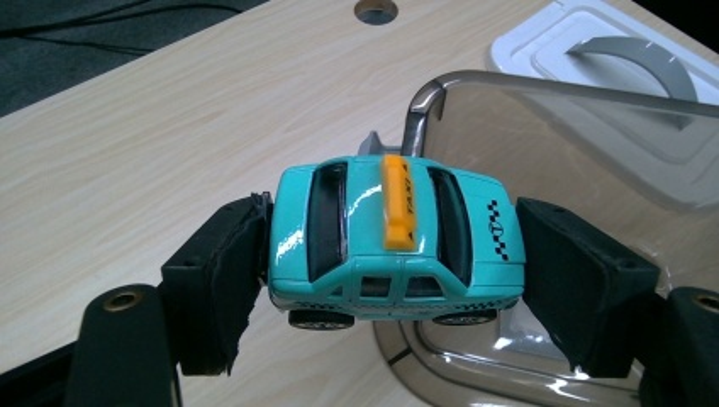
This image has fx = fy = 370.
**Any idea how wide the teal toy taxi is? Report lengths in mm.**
roughly 38 millimetres

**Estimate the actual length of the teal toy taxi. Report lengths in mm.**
roughly 59 millimetres

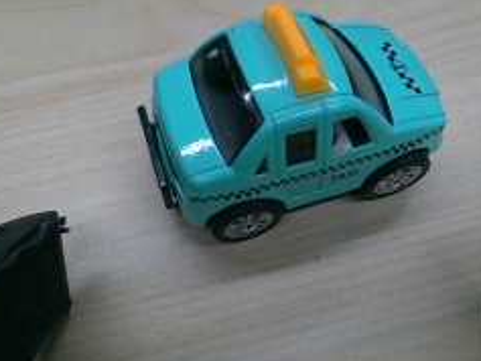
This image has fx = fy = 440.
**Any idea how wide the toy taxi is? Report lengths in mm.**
roughly 40 millimetres

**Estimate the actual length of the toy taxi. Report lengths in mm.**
roughly 65 millimetres

